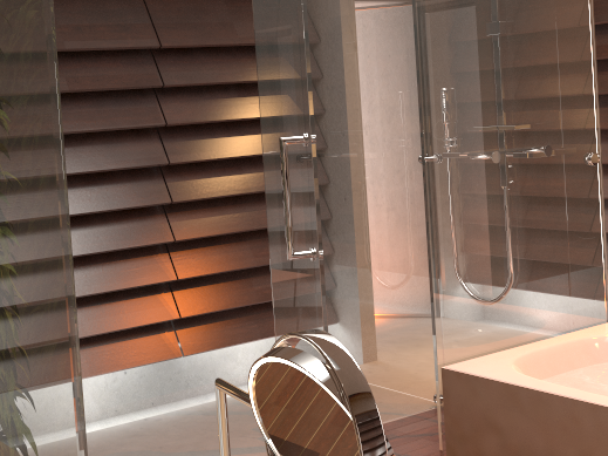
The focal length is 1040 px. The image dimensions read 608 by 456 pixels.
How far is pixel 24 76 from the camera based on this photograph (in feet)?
6.63

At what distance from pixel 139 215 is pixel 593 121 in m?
2.18

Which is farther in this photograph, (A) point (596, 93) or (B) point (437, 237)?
(A) point (596, 93)

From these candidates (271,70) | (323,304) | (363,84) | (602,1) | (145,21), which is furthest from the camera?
(602,1)

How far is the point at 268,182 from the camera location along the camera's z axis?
4029mm

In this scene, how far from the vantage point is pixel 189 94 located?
5140mm

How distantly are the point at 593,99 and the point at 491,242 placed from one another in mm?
741

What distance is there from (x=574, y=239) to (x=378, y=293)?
94 cm

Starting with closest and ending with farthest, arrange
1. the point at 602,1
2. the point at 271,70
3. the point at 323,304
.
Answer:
the point at 323,304 < the point at 271,70 < the point at 602,1

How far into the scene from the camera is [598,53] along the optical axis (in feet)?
18.8

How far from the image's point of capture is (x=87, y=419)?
5014 mm

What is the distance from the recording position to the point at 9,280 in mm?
2031

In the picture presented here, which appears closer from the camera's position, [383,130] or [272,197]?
[272,197]

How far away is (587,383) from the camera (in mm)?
3518

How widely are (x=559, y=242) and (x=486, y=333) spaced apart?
1.56ft

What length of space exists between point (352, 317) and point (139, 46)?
1635 millimetres

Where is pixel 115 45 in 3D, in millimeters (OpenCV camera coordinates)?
(-885, -858, 4789)

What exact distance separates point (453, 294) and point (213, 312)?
6.42 ft

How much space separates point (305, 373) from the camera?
0.86m

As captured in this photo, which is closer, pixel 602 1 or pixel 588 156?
pixel 588 156

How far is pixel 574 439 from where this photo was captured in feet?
10.1

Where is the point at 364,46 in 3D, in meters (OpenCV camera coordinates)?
(0.26, -0.77, 4.40)

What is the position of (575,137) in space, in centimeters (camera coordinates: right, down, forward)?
(99, -33, 387)
